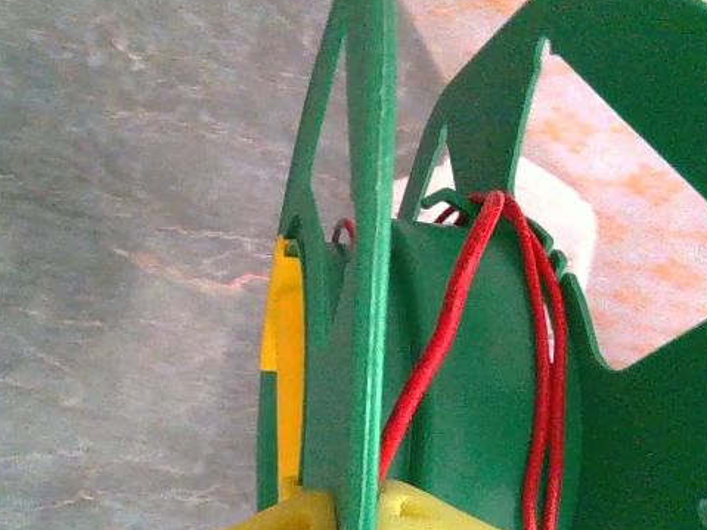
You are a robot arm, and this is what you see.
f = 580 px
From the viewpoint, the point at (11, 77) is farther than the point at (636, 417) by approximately 8.3 in.
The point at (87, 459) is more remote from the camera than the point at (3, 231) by 2.0 in.
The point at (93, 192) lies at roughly 14.1 in from the camera.
